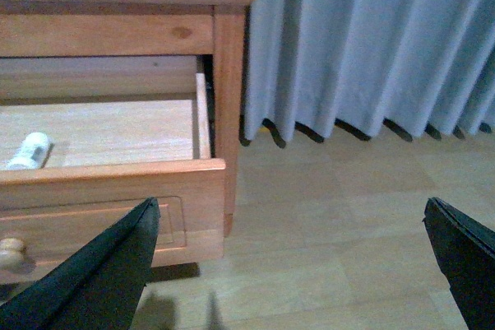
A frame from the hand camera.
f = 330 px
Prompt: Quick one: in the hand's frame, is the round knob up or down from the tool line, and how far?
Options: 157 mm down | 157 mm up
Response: 157 mm down

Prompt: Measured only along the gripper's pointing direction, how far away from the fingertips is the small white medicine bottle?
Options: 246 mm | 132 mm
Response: 246 mm

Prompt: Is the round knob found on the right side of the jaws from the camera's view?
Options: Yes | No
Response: No

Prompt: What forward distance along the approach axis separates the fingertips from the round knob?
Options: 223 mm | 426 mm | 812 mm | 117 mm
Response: 117 mm

